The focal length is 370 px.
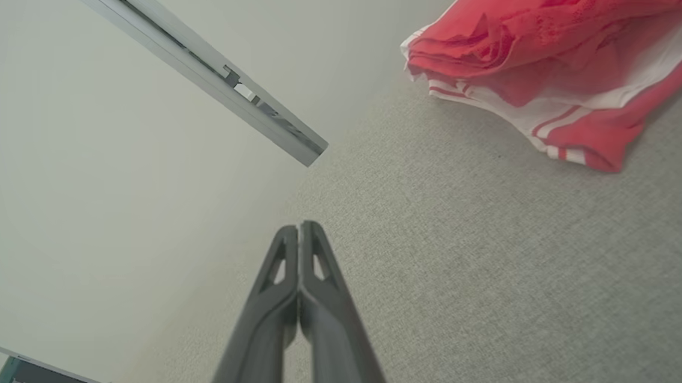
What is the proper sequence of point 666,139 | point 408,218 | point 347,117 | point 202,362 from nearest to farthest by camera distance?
point 666,139, point 408,218, point 202,362, point 347,117

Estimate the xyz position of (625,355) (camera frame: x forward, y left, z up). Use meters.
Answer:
(0.143, -0.104, -0.060)

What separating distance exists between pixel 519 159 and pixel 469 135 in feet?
0.164

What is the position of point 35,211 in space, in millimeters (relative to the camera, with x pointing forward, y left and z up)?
(687, 631, -40)

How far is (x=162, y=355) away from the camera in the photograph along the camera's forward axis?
1.400 feet

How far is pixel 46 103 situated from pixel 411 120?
2.156 feet

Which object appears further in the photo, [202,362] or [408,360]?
[202,362]

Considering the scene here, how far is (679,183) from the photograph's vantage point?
0.537ft

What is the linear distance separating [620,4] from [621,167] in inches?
2.75

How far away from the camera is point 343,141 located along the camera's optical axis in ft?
1.416

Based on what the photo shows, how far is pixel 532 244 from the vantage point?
0.621ft

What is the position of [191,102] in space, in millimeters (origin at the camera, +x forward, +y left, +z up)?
(665, 280, 166)

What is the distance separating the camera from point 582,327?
156mm

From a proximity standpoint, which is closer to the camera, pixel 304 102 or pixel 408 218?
pixel 408 218

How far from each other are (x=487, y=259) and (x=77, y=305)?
38.11 inches

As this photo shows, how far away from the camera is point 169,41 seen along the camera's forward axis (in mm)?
614

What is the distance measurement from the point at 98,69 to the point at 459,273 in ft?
2.232

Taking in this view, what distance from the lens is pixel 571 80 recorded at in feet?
0.642

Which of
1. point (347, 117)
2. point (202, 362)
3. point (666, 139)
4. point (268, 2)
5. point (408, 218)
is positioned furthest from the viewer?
point (347, 117)

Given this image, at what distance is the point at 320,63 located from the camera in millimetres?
685

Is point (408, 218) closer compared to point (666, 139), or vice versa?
point (666, 139)

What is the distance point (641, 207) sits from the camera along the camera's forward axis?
16.8cm

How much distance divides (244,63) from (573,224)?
60.3 cm
